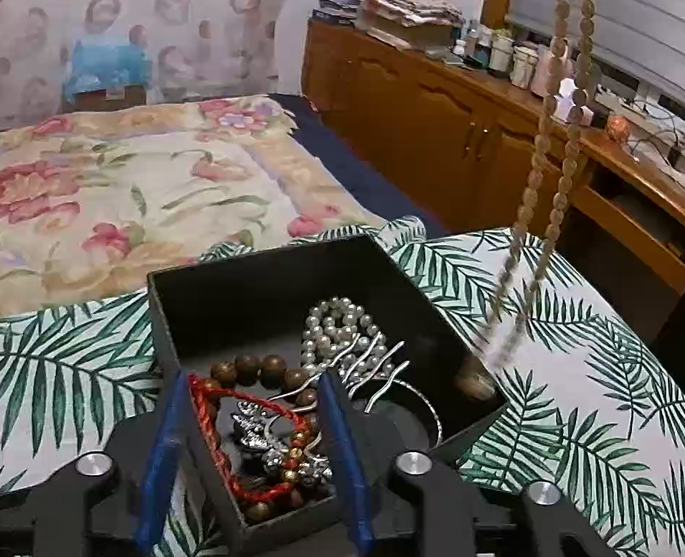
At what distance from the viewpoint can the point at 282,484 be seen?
163 mm

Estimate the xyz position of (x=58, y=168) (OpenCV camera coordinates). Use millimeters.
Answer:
(-659, -264, 859)

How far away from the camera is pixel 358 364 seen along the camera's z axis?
23.3 centimetres

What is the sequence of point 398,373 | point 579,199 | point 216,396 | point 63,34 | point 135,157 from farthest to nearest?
point 63,34 → point 579,199 → point 135,157 → point 398,373 → point 216,396

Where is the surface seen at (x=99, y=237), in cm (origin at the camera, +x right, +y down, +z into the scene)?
(-43.3, -7.3, 70.4)

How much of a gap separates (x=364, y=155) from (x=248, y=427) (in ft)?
5.976

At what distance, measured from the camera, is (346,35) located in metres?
1.766

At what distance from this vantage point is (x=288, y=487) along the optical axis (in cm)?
16.1

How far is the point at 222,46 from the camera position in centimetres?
176.3

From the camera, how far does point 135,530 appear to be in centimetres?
5.9

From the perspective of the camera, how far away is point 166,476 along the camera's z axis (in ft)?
0.251

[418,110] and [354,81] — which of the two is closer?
[418,110]

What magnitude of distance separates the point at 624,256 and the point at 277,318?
4.283ft

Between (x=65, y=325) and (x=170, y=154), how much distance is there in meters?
0.885

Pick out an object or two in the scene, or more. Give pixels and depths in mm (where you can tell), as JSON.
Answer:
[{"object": "bead necklace", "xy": [576, 115]}, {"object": "red bracelet", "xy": [247, 441]}, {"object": "box", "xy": [470, 431], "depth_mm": 174}]

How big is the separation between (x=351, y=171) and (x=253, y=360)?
0.956 meters

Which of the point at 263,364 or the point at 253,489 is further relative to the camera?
the point at 263,364

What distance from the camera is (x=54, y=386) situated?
0.189 m
